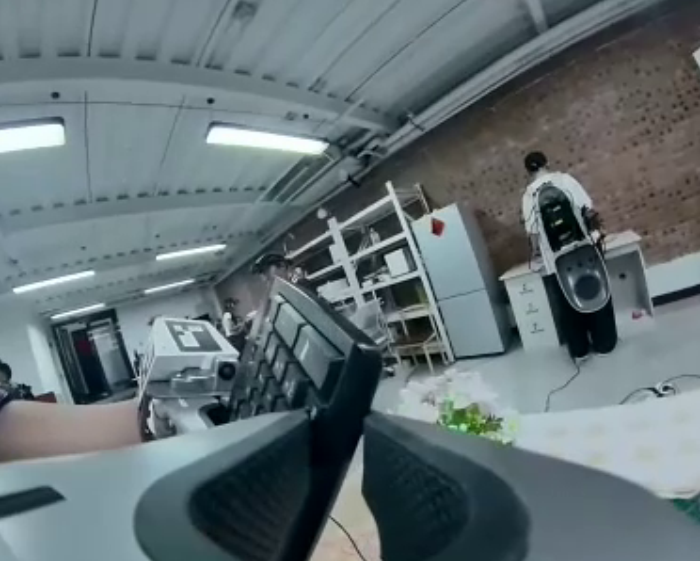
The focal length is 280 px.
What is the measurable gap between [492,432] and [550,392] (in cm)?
185.5

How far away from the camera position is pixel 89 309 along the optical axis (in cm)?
391.4

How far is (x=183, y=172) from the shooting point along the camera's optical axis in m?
2.764

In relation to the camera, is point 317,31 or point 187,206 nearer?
point 317,31

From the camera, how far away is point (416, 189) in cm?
329.1

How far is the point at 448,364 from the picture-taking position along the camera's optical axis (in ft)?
9.295

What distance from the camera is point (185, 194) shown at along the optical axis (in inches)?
128.20

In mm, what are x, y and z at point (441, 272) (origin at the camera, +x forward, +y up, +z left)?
(2768, 83, -908)

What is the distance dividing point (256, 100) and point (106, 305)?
14.791ft

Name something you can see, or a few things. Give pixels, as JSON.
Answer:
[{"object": "keys", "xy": [277, 349]}]

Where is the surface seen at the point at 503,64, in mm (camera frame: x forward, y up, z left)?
(2034, 1931, -1403)

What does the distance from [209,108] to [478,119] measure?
2641 mm

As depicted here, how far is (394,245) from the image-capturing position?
335.1 cm

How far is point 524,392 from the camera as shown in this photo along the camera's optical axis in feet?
5.946

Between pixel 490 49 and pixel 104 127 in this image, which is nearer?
pixel 104 127

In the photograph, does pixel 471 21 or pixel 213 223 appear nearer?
pixel 471 21

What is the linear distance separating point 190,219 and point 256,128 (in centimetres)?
254.4

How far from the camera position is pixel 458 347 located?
2.818m
